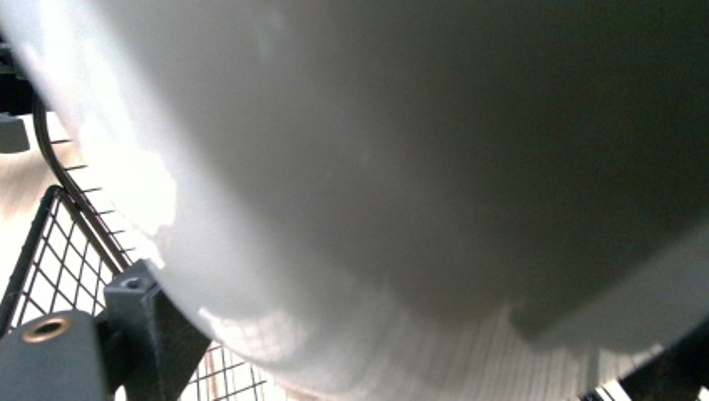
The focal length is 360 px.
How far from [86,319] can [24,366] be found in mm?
11

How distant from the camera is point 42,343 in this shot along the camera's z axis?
0.200 ft

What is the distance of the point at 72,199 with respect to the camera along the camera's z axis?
152mm

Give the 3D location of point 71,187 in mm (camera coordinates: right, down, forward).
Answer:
(-117, -5, 149)

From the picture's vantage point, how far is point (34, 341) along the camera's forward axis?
0.061m

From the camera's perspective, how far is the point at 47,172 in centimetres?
31.3

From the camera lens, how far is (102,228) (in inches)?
6.59

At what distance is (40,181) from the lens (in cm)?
30.6

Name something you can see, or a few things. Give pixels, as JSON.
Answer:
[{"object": "tumbler", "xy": [402, 166]}]

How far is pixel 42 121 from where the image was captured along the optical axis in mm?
129

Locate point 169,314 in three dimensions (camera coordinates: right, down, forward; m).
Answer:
(-0.037, 0.023, 0.072)

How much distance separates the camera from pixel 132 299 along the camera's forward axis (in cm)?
6.7
